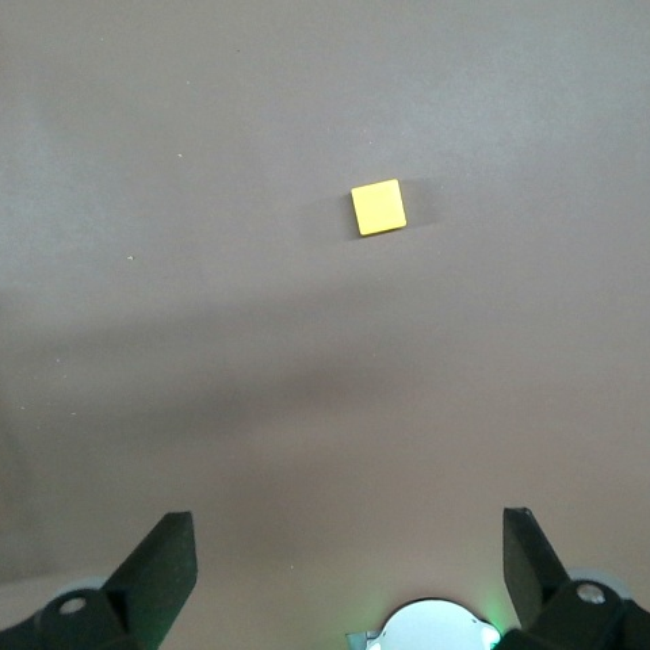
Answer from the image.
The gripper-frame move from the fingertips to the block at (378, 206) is 9 mm right, 142 mm up and 424 mm forward.
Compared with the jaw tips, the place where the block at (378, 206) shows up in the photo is higher.
